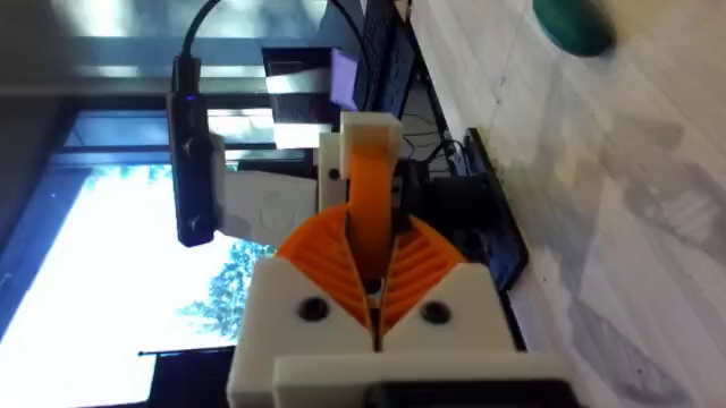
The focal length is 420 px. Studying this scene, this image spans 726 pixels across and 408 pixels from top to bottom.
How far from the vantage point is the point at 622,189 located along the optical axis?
27.2 centimetres

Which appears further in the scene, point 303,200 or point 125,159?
point 125,159

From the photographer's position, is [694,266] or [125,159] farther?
[125,159]

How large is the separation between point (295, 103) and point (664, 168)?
204.7cm

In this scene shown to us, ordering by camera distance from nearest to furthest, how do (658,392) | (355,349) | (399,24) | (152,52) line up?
(355,349), (658,392), (399,24), (152,52)

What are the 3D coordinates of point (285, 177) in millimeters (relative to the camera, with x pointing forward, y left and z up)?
(321, 64, 16)

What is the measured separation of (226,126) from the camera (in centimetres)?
365.6

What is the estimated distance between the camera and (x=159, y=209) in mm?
3269

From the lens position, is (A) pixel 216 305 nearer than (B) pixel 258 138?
Yes

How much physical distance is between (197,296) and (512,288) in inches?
117.25

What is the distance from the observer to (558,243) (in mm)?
346

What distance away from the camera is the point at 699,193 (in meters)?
0.216

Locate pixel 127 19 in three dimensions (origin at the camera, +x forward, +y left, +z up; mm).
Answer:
(3007, 1743, 1296)

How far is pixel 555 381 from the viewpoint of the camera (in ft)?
0.353

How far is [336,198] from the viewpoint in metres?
0.279

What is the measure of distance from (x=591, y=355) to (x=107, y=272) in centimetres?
339.0

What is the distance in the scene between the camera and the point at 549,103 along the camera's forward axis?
1.161 ft

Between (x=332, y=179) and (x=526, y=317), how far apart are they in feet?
0.833

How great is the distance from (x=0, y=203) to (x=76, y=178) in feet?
1.625

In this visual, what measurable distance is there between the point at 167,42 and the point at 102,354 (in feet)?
7.500

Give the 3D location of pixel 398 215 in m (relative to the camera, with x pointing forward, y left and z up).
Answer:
(0.187, -0.014, -0.008)

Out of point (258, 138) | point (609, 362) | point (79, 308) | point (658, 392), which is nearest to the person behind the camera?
point (658, 392)

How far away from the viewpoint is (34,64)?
3262 millimetres
